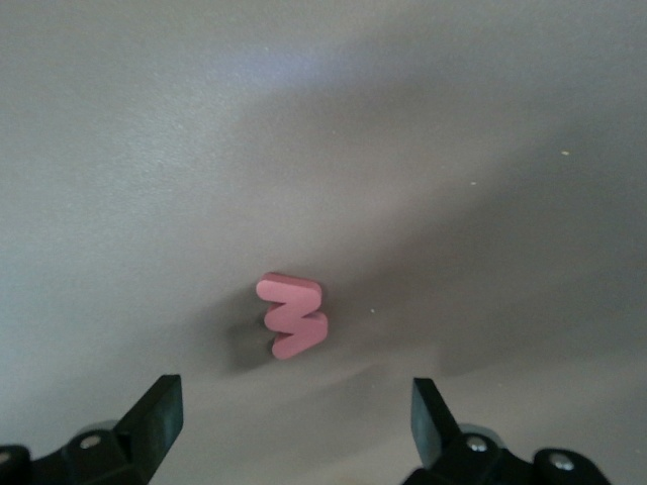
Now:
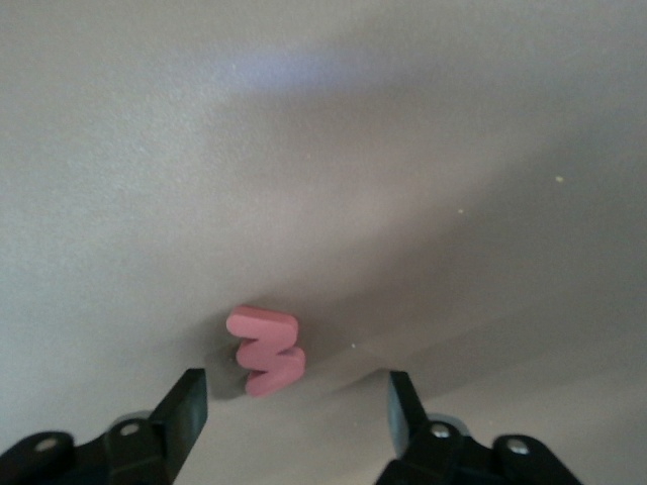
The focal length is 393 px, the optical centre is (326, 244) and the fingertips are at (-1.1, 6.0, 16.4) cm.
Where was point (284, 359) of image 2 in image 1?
[309, 322]
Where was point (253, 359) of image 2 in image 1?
[280, 322]
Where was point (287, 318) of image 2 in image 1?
[312, 284]
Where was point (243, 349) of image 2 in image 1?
[270, 312]
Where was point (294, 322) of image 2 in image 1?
[318, 288]
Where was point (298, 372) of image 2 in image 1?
[322, 334]
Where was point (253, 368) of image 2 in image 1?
[280, 331]
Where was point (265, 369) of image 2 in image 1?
[291, 331]
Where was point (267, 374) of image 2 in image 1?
[293, 336]
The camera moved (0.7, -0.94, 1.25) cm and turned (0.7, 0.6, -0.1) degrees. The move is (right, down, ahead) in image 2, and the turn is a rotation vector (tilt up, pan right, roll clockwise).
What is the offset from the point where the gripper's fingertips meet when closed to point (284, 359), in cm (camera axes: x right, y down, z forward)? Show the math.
Same point in image 1: (309, 322)
Lens distortion: small
With the camera's turn undone = (309, 322) rotated by (-0.7, -0.6, 0.1) degrees = (305, 327)
Shift in y = 327 − 359 = -32 px
Pixels from centre = 327 − 244 = 83 px
Depth = (focal length × move down − pixels from centre × move ahead) / shift = (393 × (-0.94) − 83 × 1.25) / (-32) = (-369.42 − 103.75) / (-32) = -473.17 / (-32) = 14.8 cm
Right of the camera = (x − centre x) × depth / focal length = (284 − 326) × 14.8 / 393 = -1.6 cm
Down from the camera = (y − centre y) × depth / focal length = (359 − 244) × 14.8 / 393 = 4.3 cm
Offset = (right, down, depth) − fingertips = (-1.6, 4.3, 14.8) − (-1.1, 6.0, 16.4) = (-0.5, -1.7, -1.6) cm
If I closed now, would that point be between the fingertips? maybe
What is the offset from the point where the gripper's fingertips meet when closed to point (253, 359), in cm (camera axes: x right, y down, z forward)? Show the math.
Same point in image 1: (280, 322)
Lens distortion: small
With the camera's turn undone = (280, 322) rotated by (-0.7, -0.6, 0.1) degrees = (276, 327)
Shift in y = 327 − 359 = -32 px
Pixels from centre = 327 − 244 = 83 px
Depth = (focal length × move down − pixels from centre × move ahead) / shift = (393 × (-0.94) − 83 × 1.25) / (-32) = (-369.42 − 103.75) / (-32) = -473.17 / (-32) = 14.8 cm
Right of the camera = (x − centre x) × depth / focal length = (253 − 326) × 14.8 / 393 = -2.7 cm
Down from the camera = (y − centre y) × depth / focal length = (359 − 244) × 14.8 / 393 = 4.3 cm
Offset = (right, down, depth) − fingertips = (-2.7, 4.3, 14.8) − (-1.1, 6.0, 16.4) = (-1.6, -1.7, -1.6) cm
If I closed now, would that point be between the fingertips? no
